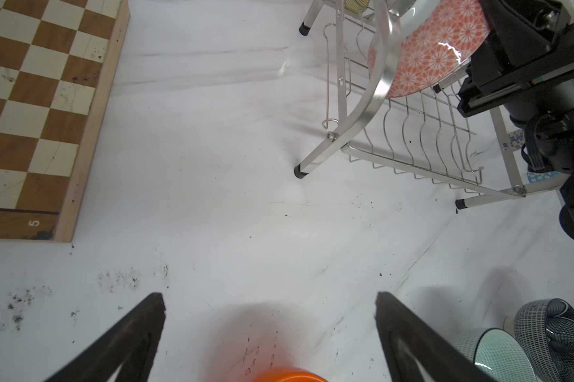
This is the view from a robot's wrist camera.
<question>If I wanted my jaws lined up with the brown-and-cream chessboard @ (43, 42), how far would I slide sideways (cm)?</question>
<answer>Left 19.3 centimetres</answer>
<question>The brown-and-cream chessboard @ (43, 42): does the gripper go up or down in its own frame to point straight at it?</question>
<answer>Up</answer>
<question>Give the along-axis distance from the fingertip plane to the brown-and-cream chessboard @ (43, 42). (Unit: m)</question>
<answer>0.154 metres</answer>
